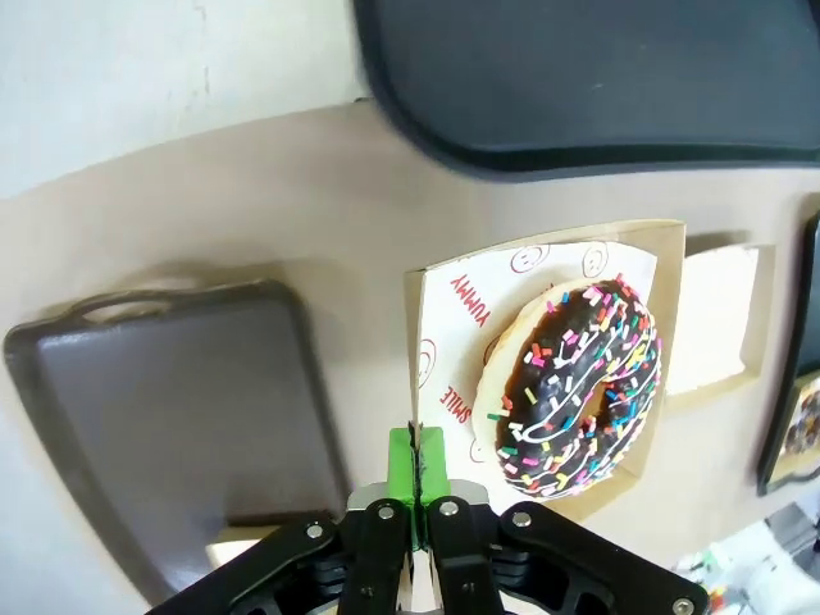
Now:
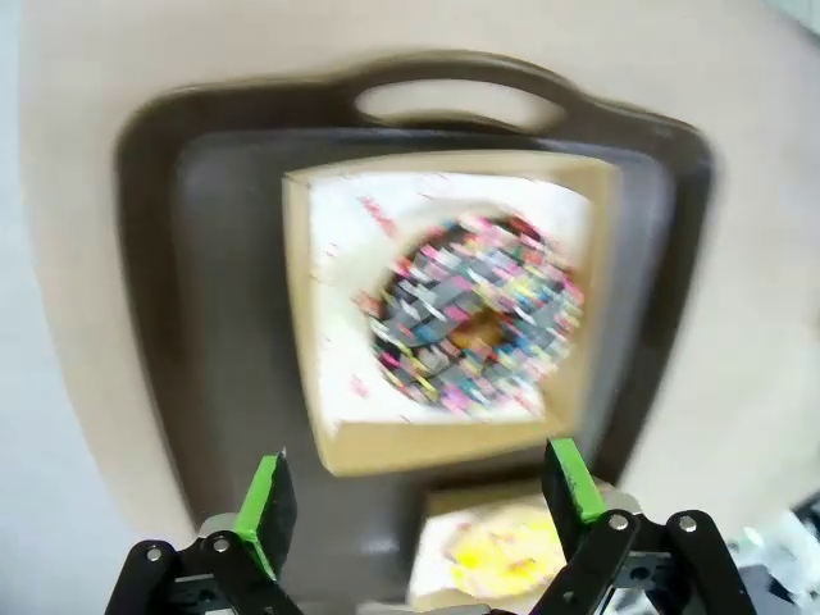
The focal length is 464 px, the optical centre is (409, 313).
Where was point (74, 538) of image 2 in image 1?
[54, 556]
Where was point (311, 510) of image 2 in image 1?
[163, 538]
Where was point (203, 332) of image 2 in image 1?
[72, 437]
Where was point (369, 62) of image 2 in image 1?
[90, 294]
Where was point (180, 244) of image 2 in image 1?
[48, 394]
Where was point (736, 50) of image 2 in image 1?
[345, 174]
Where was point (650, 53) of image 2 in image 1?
[248, 224]
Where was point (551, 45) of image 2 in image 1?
[174, 252]
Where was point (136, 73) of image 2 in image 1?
[7, 312]
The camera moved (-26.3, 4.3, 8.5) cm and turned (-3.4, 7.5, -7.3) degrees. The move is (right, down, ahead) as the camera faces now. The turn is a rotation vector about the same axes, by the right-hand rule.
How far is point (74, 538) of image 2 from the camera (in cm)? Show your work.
Match in image 1: (54, 556)
Lens distortion: too large to triangulate
Estimated depth: about 26.4 cm
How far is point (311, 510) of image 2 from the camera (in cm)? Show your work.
Match in image 1: (163, 538)
Lens distortion: too large to triangulate
Estimated depth: about 27.8 cm
